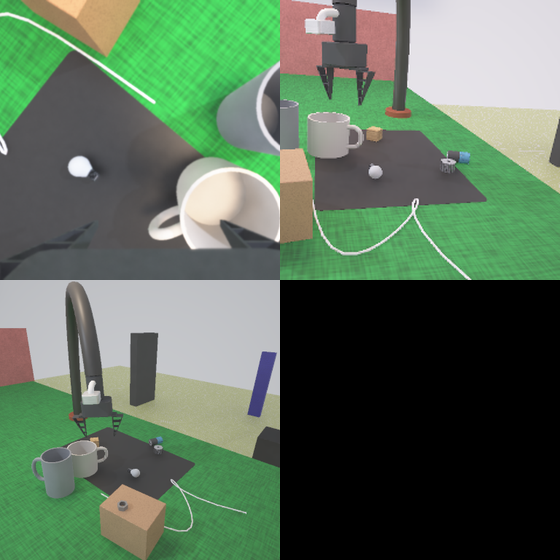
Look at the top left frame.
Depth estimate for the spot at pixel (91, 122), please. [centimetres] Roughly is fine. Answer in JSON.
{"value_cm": 26}

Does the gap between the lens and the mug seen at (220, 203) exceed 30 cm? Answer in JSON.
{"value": false}

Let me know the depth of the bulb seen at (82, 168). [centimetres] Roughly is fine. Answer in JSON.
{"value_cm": 24}

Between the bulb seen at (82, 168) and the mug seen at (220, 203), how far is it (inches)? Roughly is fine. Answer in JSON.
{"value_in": 7}

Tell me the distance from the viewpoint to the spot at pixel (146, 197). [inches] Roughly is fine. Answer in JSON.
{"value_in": 10}

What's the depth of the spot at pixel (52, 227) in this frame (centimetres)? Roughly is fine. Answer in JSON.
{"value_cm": 27}

